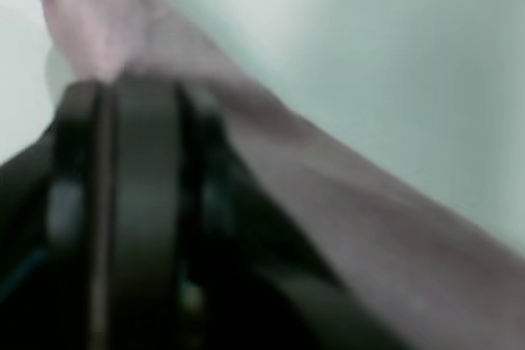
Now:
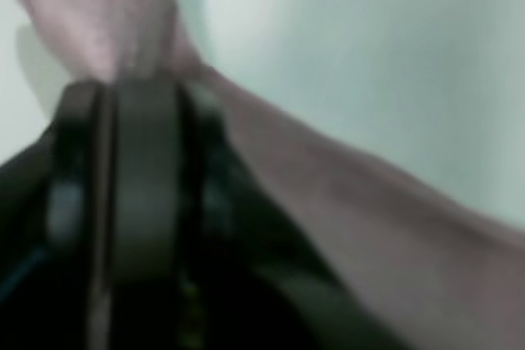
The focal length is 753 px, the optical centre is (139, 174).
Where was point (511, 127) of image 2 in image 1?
out of view
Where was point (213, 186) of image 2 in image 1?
on the gripper
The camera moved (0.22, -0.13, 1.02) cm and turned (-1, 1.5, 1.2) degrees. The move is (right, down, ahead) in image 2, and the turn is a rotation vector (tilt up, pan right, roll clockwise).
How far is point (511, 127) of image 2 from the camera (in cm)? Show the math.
Same point in image 1: out of view, so can't triangulate
Depth ~ 18.1 cm
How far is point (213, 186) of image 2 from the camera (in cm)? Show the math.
Same point in image 1: it moves with the camera, so can't triangulate
Depth ~ 9.5 cm
